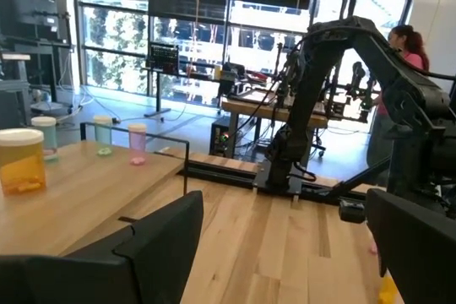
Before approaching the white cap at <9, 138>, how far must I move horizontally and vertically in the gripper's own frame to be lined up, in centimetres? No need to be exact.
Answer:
left 28 centimetres, down 3 centimetres
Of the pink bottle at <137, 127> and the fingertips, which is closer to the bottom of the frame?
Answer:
the fingertips
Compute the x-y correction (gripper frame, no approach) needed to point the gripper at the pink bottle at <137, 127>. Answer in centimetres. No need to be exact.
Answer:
left 20 centimetres, down 5 centimetres
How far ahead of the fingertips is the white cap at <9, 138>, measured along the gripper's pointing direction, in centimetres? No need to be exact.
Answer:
18 centimetres
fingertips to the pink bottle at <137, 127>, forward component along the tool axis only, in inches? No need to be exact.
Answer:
12 inches
